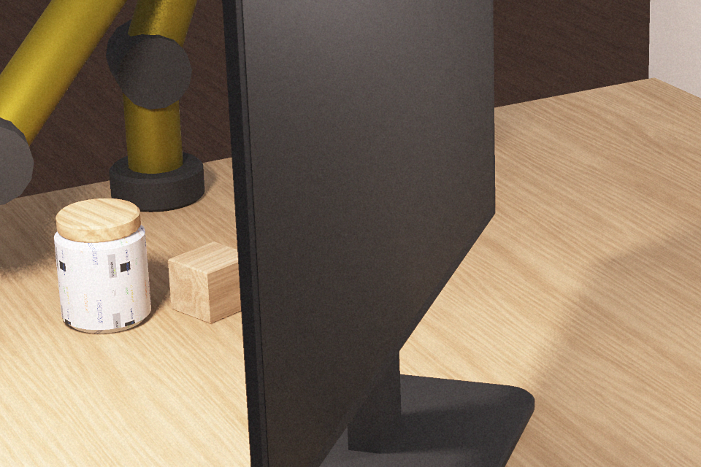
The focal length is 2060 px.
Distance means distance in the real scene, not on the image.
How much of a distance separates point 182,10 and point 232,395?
0.497 meters

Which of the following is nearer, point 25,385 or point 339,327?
point 339,327

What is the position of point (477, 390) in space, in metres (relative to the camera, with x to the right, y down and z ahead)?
(0.100, 0.124, 1.617)

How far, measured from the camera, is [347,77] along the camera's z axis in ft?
4.399

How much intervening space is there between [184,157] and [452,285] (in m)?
0.379

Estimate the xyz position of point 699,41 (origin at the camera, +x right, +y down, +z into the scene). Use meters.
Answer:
(0.391, -0.214, 2.300)

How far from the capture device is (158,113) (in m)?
2.024

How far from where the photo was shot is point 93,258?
1.739 meters

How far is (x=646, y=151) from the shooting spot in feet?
7.081

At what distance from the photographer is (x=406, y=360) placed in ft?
5.571

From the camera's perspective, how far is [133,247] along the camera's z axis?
1.753 metres

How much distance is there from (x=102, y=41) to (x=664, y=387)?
418.2 centimetres

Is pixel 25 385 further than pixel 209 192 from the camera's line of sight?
No

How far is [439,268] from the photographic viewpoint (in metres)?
1.606

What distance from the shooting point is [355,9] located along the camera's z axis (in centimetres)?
134.6

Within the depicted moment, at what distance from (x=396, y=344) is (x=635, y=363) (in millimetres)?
264

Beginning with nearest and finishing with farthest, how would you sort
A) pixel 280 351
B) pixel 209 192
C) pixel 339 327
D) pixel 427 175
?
pixel 280 351 < pixel 339 327 < pixel 427 175 < pixel 209 192

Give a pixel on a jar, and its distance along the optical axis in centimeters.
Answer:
(102, 265), 174.2 centimeters
